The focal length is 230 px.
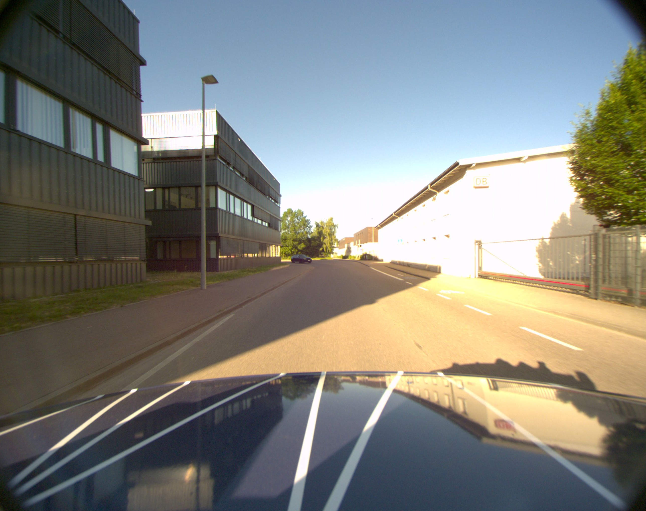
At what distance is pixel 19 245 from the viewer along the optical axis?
19.8 feet

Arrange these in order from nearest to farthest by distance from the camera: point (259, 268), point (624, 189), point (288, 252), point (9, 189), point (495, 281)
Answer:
point (624, 189) < point (9, 189) < point (495, 281) < point (259, 268) < point (288, 252)

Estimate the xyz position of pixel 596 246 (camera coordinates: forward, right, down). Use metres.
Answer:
(6.73, 8.07, -0.35)

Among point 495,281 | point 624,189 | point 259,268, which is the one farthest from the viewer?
point 259,268

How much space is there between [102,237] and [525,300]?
49.7 ft

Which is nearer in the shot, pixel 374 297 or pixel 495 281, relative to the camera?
pixel 374 297

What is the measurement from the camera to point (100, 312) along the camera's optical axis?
620cm

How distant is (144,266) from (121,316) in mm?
4757

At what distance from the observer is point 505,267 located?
42.5 ft

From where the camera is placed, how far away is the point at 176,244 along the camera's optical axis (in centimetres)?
1839

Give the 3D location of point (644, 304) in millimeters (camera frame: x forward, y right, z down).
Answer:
(5716, 8060, 1163)

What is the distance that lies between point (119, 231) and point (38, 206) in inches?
90.9

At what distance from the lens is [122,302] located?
23.0 feet

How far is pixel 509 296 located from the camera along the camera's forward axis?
8460mm

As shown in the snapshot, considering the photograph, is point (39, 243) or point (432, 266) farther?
point (432, 266)

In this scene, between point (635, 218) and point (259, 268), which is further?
point (259, 268)

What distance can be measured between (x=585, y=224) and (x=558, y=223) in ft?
4.60

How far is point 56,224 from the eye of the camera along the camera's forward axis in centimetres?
683

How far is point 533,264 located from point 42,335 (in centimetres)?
1945

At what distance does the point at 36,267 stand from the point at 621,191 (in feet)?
51.1

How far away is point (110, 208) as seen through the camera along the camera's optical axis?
8486 mm

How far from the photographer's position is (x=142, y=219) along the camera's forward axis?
985 cm

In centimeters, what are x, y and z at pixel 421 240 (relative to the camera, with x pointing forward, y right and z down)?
(2068, 886, -161)
